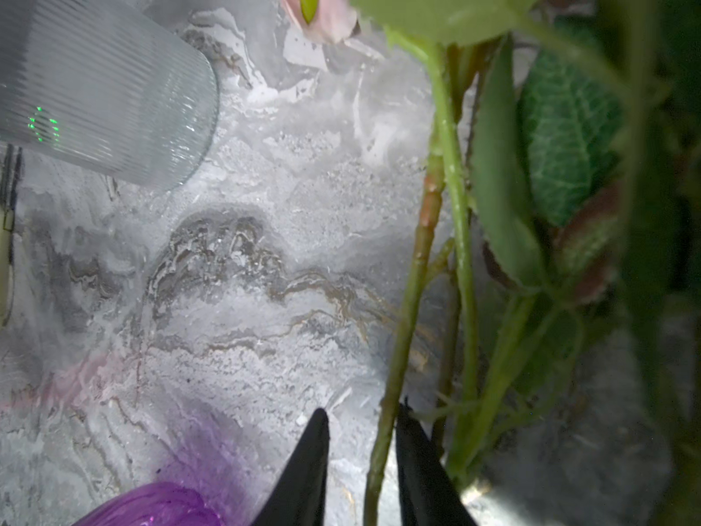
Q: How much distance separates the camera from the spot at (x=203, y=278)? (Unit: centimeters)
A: about 17.4 cm
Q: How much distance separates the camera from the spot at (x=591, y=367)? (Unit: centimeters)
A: about 8.5 cm
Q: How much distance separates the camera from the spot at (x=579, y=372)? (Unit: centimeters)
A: about 8.7 cm
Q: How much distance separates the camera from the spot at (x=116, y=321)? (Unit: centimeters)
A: about 21.9 cm
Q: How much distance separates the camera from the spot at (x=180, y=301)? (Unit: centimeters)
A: about 18.4 cm
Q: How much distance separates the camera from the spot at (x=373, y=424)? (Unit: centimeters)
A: about 11.9 cm
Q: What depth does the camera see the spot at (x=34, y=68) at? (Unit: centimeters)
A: about 12.0 cm
